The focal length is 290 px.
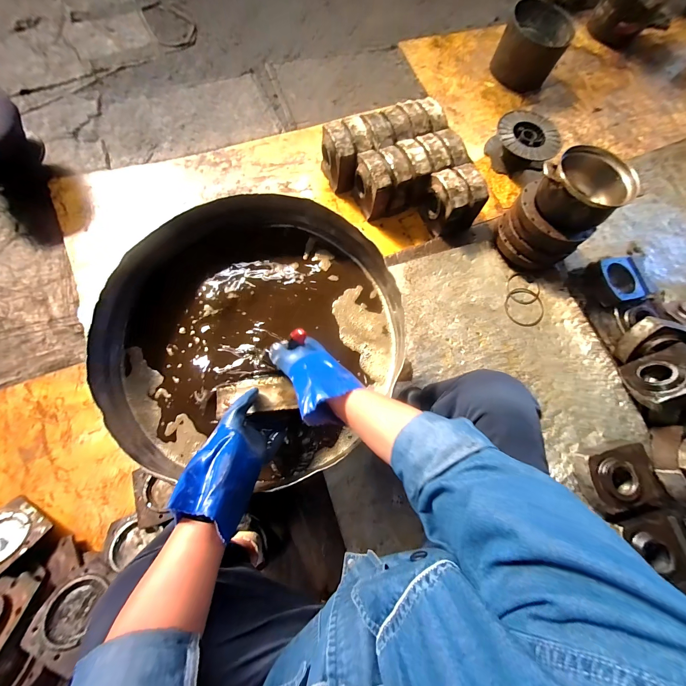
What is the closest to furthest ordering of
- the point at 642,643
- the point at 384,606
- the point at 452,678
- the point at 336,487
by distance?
1. the point at 642,643
2. the point at 452,678
3. the point at 384,606
4. the point at 336,487

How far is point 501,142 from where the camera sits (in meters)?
1.18

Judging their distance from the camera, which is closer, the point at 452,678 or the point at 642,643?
the point at 642,643

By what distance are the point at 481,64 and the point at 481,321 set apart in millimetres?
1384

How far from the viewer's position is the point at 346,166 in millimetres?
1070

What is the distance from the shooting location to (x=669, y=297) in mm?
1095

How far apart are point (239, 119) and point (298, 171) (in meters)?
0.42

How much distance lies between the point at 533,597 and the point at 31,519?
133.1 centimetres

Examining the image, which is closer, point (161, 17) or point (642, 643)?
point (642, 643)

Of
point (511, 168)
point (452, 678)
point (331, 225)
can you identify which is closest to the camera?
point (452, 678)

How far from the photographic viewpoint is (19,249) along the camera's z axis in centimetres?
140.0

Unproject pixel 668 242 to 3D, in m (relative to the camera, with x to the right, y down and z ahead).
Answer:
(1.303, -0.402, 1.179)

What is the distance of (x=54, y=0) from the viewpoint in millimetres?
1631

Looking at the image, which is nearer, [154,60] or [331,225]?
[331,225]

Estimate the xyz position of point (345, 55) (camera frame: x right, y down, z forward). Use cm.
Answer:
(1.1, -139.3, 142.7)

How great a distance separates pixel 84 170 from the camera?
4.432 feet

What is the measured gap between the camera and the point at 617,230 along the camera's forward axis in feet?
3.84

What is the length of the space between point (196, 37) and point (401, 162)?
1439mm

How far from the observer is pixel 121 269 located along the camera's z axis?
1.996ft

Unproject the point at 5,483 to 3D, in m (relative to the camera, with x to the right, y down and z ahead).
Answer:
(-1.175, 0.488, 1.023)

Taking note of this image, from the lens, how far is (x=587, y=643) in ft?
0.48

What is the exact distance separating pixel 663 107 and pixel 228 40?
2148 mm

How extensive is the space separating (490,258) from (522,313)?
228 millimetres
